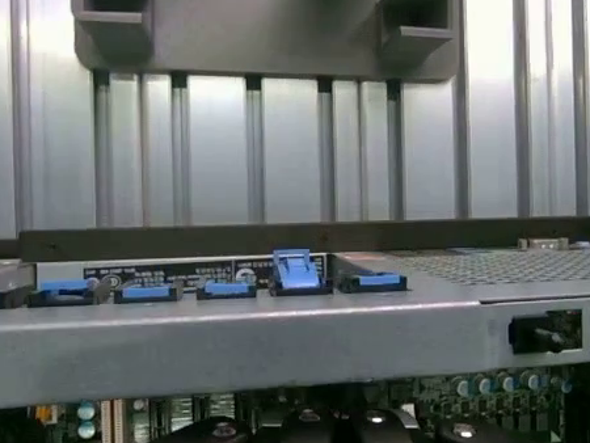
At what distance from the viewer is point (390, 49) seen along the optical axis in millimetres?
273

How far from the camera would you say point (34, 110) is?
0.882 ft

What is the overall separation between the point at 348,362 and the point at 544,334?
0.05m

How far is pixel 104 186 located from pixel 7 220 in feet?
0.17

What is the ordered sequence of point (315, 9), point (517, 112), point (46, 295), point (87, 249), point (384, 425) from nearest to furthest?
point (384, 425), point (46, 295), point (87, 249), point (315, 9), point (517, 112)

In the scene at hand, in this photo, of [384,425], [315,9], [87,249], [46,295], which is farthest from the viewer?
[315,9]

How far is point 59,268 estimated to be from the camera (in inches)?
10.09

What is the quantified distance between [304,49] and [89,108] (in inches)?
4.69

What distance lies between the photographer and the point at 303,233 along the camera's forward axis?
273mm

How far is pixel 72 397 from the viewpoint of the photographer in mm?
109

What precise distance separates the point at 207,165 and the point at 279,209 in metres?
0.05

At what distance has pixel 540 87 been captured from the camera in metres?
0.31

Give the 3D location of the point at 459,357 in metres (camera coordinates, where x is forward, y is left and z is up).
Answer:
(0.121, -0.039, -0.032)

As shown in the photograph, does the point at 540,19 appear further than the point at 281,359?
Yes

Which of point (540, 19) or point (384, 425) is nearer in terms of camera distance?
point (384, 425)

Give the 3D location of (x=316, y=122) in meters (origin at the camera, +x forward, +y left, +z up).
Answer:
(0.290, -0.012, 0.056)

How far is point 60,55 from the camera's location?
0.886 feet

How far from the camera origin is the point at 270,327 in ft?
0.38

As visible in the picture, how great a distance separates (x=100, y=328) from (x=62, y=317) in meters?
0.01

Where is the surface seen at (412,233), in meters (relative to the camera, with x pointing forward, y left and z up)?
(0.280, -0.064, -0.007)

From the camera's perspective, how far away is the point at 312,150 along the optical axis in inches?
11.39

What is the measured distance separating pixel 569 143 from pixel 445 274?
7.51 inches
